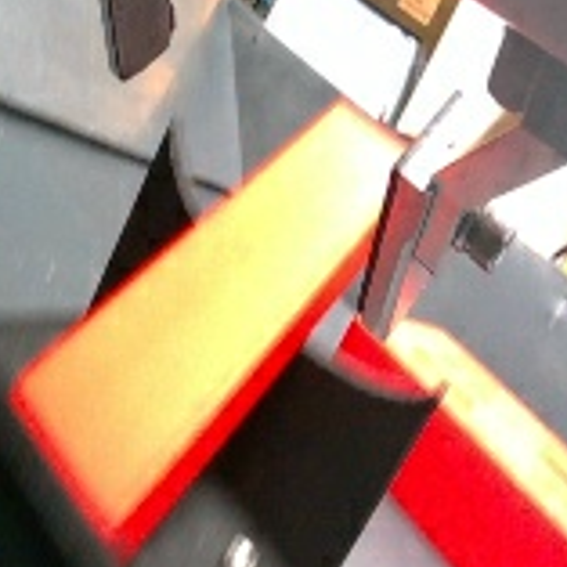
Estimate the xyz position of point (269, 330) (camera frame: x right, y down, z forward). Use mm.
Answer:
(-4, 10, 155)

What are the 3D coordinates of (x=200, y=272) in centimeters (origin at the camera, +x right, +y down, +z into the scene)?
(-2.4, -0.2, 16.0)

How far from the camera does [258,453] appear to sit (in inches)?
7.52

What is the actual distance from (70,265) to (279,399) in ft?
0.413

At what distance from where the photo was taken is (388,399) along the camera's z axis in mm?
176

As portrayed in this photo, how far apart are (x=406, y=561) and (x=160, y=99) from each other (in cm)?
37.2

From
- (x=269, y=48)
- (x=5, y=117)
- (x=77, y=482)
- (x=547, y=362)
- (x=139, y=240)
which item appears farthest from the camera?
(x=269, y=48)

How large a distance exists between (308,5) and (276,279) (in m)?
2.308

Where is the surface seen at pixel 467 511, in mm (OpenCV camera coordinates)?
(92, 86, 296)

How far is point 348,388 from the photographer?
18.0 centimetres

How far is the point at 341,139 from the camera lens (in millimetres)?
209

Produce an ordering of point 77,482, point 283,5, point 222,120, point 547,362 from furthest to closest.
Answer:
point 283,5 → point 222,120 → point 547,362 → point 77,482

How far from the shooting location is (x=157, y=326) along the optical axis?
146mm

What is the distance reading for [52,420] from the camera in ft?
0.409

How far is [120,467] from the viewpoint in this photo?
0.405 feet

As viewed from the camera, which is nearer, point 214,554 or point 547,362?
point 214,554

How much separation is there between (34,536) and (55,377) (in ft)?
0.107

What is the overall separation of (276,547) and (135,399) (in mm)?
78

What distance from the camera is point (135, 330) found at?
14.4 centimetres

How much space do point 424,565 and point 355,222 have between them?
158 millimetres

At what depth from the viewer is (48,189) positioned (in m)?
0.306

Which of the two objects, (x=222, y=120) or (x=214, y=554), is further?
(x=222, y=120)

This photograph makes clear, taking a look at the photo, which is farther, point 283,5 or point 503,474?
point 283,5
